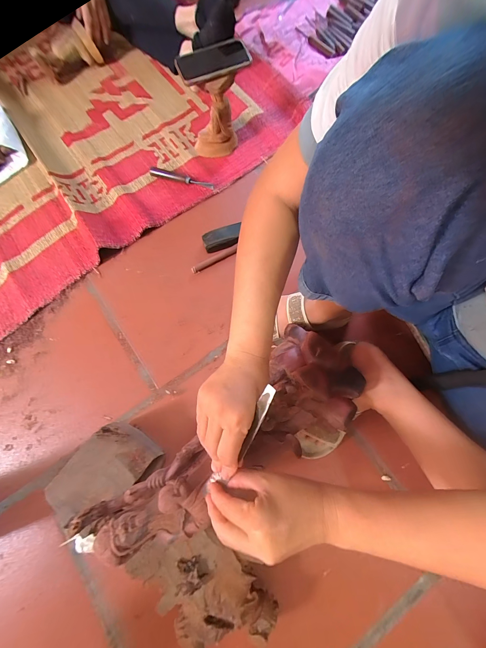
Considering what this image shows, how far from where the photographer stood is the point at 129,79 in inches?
30.98

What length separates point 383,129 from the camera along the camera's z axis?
0.125m

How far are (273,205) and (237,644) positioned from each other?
0.648 m

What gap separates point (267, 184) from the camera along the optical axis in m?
0.284

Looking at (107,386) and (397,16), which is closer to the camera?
(397,16)

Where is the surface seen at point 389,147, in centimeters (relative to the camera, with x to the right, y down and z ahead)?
(7.0, -8.4, 12.4)

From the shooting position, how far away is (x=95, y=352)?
55.1 centimetres

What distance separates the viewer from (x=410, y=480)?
46.3cm

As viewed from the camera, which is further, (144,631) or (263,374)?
(144,631)

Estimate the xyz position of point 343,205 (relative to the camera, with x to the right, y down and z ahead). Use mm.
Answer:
(59, -69, 151)

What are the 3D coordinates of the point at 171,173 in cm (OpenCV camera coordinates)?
(-18.3, -38.5, 66.5)

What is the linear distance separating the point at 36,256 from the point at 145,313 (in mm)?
307

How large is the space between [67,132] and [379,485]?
1107mm

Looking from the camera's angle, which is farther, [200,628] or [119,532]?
[200,628]

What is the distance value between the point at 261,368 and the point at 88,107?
2.992ft

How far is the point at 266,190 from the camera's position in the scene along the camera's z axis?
0.937 feet

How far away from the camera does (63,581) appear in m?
0.450

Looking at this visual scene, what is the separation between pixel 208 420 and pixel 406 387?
0.305 m

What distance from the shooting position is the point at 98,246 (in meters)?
0.577

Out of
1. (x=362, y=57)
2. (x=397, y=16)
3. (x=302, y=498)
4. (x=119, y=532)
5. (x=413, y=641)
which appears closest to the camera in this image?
(x=397, y=16)

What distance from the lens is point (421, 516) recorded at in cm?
22.9

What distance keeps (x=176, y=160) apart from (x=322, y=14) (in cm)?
72.4

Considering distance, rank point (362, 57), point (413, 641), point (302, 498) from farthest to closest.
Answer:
point (413, 641), point (302, 498), point (362, 57)
